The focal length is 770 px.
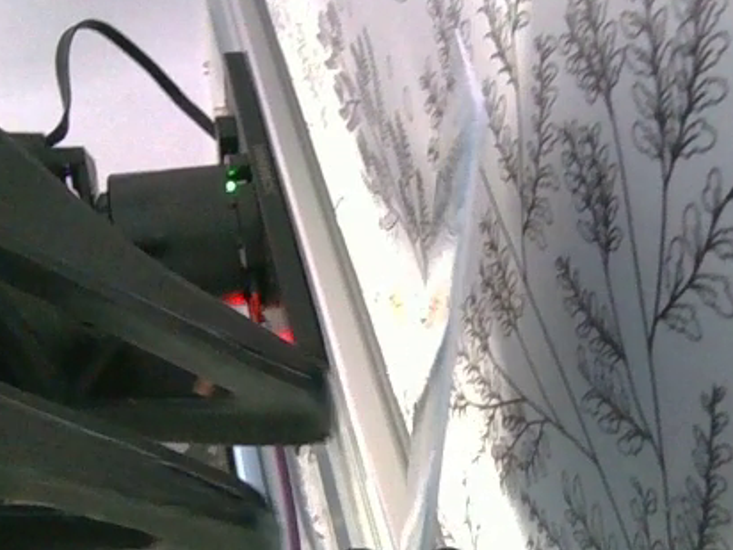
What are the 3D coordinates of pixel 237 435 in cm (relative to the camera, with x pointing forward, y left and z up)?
(13.1, 2.2, -2.8)

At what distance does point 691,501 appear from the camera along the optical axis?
7.5cm

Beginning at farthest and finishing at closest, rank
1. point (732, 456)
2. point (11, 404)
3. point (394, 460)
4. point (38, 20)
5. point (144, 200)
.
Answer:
point (38, 20) → point (144, 200) → point (394, 460) → point (11, 404) → point (732, 456)

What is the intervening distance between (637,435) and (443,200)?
2.40 inches

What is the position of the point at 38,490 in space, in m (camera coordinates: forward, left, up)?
(0.098, 0.042, -0.028)

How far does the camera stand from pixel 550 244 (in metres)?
0.098

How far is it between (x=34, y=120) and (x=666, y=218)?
629mm

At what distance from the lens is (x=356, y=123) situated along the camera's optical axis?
0.192 metres

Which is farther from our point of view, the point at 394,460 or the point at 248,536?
the point at 394,460

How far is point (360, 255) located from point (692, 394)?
0.139m

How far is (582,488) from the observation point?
9.7 cm

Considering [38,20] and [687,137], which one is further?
[38,20]

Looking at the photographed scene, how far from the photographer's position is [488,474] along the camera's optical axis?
132 millimetres

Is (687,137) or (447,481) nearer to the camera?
(687,137)

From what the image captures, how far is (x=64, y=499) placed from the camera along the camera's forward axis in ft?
0.323

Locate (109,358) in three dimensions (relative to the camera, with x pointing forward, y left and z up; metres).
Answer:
(0.151, 0.050, -0.017)

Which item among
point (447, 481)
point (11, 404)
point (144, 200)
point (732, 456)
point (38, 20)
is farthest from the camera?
point (38, 20)

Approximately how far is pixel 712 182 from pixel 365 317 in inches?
5.97

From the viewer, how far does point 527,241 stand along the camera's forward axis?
0.346 ft

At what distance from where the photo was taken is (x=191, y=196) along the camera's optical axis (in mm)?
318

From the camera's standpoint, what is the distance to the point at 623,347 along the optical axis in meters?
0.084

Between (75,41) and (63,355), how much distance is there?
19.84 inches

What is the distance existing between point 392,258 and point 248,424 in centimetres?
6.1
